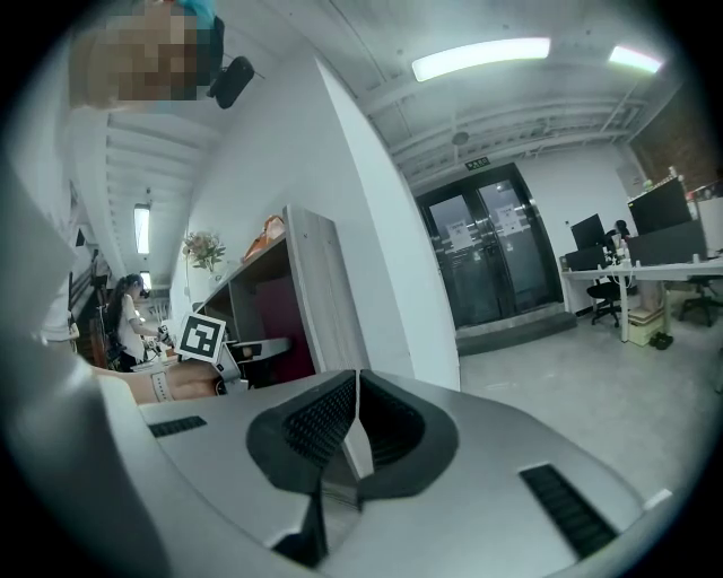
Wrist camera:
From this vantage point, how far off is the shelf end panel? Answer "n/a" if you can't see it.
About 0.267 m.
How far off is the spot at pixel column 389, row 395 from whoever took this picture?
About 0.076 m.
